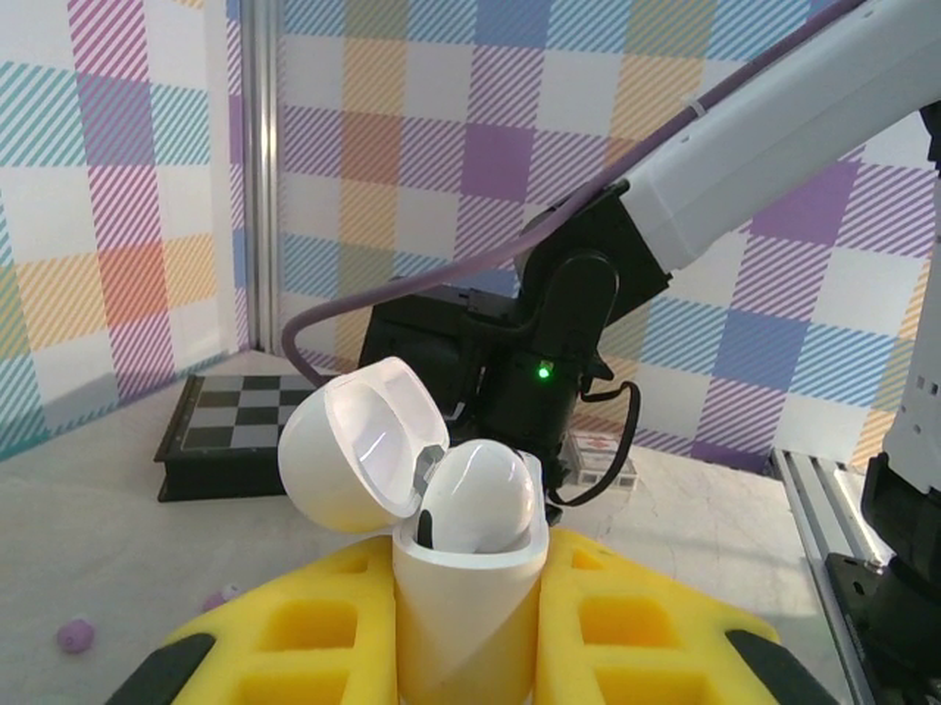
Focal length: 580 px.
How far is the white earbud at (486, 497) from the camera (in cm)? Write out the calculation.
True size ≈ 1.6 cm
Opposite edges: (427, 491), (535, 503)
Size in pixels = √((535 − 427)² + (503 − 491)²) = 109 px
Depth = focal length × true size / size in pixels = 580 × 1.6 / 109 = 8.5 cm
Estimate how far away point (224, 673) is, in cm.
6.0
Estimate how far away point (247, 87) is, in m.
0.769
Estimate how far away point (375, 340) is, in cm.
30.6
